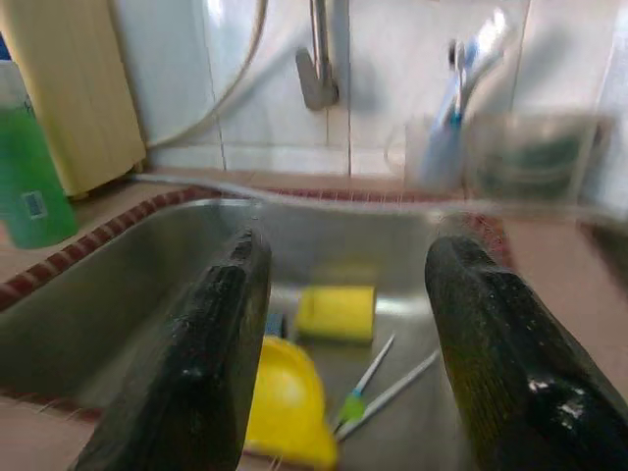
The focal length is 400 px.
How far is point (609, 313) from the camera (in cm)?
26.0
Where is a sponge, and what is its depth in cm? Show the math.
Location: (335, 313)
Endpoints: (298, 310), (372, 315)
Span in pixels = sqrt((372 - 298)^2 + (315 - 310)^2) = 74 px
True span: about 9.1 cm
Distance from the camera = focal length * true span / span in pixels = 400 * 9.1 / 74 = 49.2 cm
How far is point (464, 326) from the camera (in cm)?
7.6
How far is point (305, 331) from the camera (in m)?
0.474
